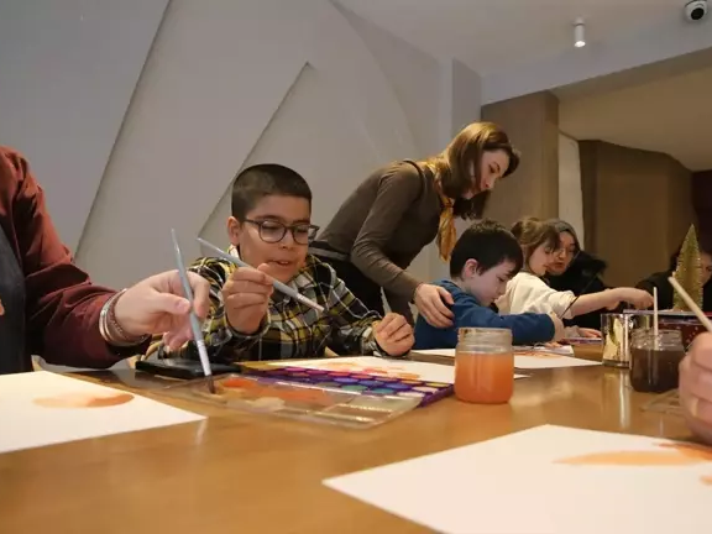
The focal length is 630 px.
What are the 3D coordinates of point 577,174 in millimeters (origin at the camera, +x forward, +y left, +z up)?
(4741, -1689, 701)

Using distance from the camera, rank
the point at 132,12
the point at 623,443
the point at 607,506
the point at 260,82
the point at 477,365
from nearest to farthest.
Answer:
the point at 607,506 < the point at 623,443 < the point at 477,365 < the point at 132,12 < the point at 260,82

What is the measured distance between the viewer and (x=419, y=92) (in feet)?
10.8

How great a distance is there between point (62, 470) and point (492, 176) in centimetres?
160

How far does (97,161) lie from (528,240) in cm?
160

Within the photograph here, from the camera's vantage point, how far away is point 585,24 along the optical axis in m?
2.99

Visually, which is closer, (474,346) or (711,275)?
(474,346)

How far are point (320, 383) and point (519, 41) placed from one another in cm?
293

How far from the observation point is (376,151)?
9.79ft

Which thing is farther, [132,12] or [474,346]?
[132,12]

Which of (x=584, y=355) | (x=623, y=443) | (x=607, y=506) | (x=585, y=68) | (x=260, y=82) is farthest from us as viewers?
(x=585, y=68)

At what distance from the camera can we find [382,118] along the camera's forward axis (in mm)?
3011

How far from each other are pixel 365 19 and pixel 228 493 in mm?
2929

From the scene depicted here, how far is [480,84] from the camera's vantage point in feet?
12.0

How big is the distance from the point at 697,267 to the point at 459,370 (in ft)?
2.36

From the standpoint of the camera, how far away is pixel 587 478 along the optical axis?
0.40m

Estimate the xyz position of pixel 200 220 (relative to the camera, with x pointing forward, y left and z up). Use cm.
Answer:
(219, 54, 16)

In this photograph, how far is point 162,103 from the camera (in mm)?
2091

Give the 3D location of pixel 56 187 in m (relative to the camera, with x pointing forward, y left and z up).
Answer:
(1.81, 0.86, 0.23)

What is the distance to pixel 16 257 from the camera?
930mm

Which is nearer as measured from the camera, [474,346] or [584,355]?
[474,346]

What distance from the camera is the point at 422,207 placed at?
1787mm

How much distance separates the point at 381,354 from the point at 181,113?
137 cm
